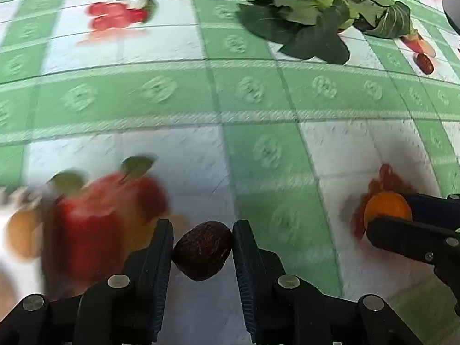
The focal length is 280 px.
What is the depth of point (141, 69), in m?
0.21
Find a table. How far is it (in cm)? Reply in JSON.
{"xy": [158, 91], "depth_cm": 19.8}
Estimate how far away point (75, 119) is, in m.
0.18
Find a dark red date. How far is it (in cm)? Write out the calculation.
Location: (203, 250)
Edges: (181, 272), (227, 226)
Span in pixels = sqrt((227 - 181)**2 + (272 - 226)**2) = 65 px
Physical span ~ 2.8 cm
Depth = focal length * physical span / span in pixels = 280 * 2.8 / 65 = 12.1 cm
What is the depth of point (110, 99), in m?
0.19
